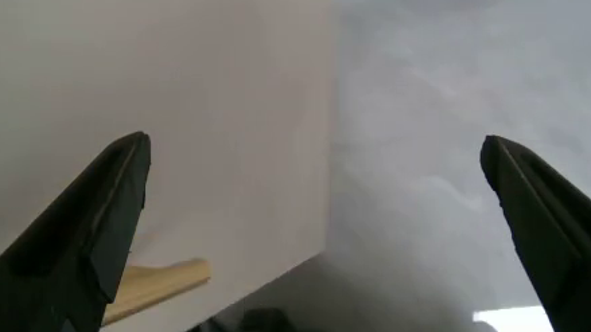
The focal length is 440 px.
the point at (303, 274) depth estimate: 76.7 cm
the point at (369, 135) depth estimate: 75.8 cm
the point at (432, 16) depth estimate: 74.7 cm
